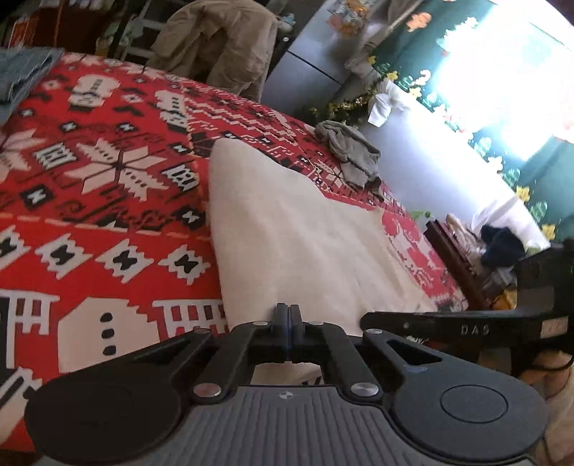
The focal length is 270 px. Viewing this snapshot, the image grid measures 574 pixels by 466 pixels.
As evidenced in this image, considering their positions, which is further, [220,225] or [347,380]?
[220,225]

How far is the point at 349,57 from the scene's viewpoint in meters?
1.406

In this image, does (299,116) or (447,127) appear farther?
(299,116)

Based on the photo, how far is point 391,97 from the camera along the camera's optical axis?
1.277 metres

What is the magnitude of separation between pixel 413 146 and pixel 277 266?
1.399 meters

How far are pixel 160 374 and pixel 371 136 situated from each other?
1.664m

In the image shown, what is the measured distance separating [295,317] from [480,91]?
53.17 inches

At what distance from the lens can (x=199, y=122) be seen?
1.082 ft

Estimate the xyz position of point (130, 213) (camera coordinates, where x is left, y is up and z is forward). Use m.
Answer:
(0.117, 0.028, 0.174)

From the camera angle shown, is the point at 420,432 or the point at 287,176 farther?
the point at 287,176

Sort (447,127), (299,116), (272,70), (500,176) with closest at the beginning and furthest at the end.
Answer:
(500,176), (447,127), (272,70), (299,116)

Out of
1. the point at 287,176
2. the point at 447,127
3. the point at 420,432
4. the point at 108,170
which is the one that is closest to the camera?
the point at 420,432

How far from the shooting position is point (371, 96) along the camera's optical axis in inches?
54.30

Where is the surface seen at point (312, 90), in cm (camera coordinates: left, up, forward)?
(-17.4, 107.1, 156.4)

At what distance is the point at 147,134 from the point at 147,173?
7.3 cm

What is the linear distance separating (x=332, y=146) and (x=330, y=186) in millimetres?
172

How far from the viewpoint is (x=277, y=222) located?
20.8 centimetres

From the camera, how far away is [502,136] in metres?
0.773

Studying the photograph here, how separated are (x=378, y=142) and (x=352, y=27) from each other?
2.648ft

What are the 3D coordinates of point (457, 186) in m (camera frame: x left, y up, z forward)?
(-0.815, 0.304, 1.064)

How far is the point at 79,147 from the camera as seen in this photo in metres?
0.175

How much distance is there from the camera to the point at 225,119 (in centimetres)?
38.3

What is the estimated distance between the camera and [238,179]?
8.01 inches
